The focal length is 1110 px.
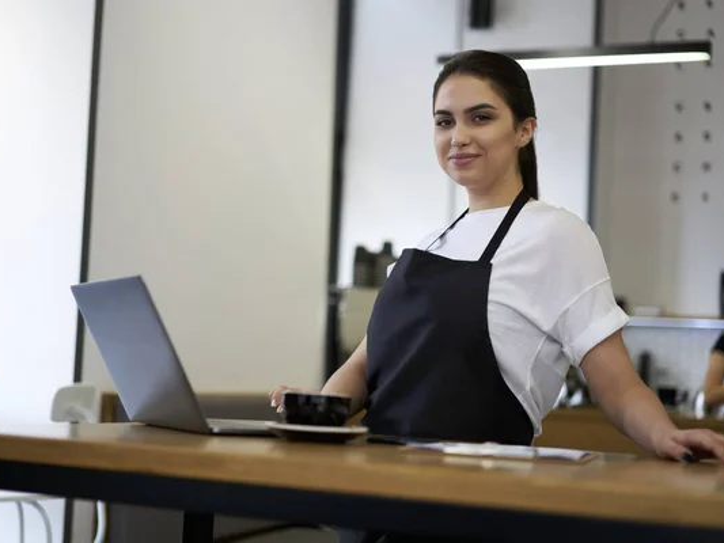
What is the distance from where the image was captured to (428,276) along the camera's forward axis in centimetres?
181

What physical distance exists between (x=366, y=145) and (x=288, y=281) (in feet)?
4.13

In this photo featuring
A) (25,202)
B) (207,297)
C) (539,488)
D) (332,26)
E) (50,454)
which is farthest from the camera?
(332,26)

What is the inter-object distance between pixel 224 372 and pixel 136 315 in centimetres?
360

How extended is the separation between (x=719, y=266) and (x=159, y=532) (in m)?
4.55

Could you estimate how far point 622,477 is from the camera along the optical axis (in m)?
1.09

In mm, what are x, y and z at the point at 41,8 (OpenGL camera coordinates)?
(-1196, 981, -4144)

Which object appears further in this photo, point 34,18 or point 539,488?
point 34,18

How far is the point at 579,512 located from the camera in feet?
3.20

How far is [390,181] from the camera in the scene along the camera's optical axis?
21.8ft

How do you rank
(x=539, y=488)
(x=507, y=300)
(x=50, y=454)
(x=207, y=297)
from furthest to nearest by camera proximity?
(x=207, y=297), (x=507, y=300), (x=50, y=454), (x=539, y=488)

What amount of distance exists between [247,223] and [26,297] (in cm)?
143

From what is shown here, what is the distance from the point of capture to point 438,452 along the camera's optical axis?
1331 millimetres

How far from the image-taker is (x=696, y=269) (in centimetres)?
714

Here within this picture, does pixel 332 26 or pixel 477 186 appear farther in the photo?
pixel 332 26

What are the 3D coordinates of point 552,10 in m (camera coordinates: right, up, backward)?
(1.14, 1.57, -6.70)

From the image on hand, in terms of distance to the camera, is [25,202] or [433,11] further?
[433,11]

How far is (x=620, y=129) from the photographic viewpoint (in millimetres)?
7404

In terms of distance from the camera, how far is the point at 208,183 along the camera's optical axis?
16.2 feet

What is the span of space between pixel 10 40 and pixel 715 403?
3505 millimetres

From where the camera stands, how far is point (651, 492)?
0.96 metres

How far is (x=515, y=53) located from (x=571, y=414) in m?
1.88

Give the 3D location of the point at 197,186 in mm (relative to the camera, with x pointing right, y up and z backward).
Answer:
(-717, 370, -4854)
